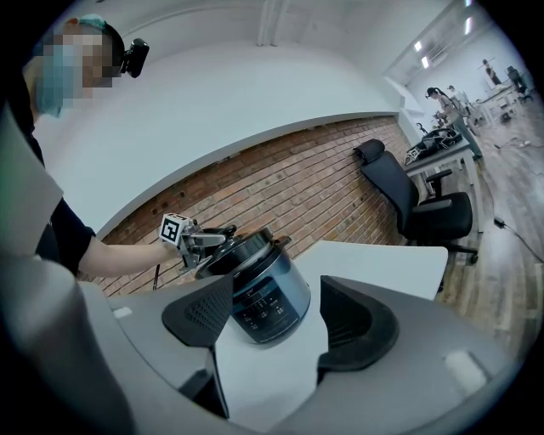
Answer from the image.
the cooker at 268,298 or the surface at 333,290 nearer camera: the surface at 333,290
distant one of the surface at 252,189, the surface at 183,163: the surface at 252,189
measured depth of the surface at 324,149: 83.2 cm
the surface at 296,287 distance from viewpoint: 26.8 cm
